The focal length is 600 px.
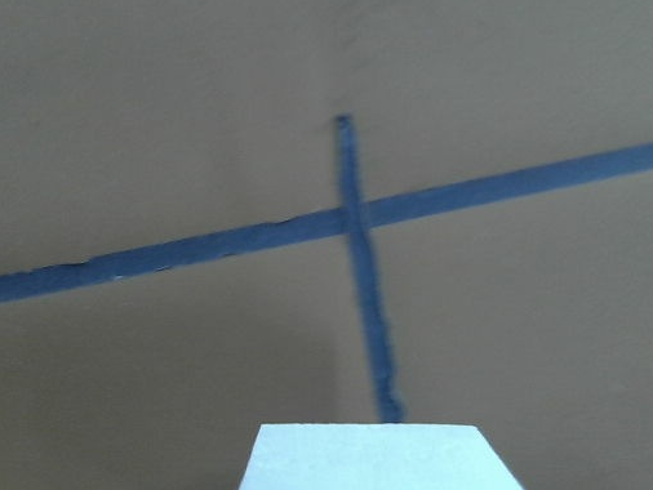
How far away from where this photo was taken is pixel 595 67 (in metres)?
0.226

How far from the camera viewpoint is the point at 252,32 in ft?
0.730

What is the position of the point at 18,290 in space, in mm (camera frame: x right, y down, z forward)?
(-111, 16, 217)

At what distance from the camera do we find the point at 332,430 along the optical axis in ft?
0.520

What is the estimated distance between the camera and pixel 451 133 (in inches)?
8.81

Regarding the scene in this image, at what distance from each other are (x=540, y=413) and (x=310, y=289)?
95 millimetres

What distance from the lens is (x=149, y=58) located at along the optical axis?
0.726 feet

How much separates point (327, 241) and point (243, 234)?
31 millimetres

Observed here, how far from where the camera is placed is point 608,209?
0.735 ft

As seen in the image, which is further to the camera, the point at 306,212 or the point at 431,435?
the point at 306,212

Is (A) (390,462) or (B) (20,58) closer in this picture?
(A) (390,462)

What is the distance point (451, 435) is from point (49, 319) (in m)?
0.147

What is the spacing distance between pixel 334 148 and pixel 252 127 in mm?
32

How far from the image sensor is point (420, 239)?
222 mm

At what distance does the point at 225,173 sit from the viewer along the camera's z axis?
22.1 centimetres

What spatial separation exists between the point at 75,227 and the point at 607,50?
210 millimetres

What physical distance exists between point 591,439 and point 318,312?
110 millimetres

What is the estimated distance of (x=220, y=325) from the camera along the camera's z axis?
218 mm

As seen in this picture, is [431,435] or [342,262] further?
[342,262]

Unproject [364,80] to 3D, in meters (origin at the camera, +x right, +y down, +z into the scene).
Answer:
(0.014, -0.062, 0.223)

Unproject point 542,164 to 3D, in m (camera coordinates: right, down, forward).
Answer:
(0.081, -0.030, 0.224)
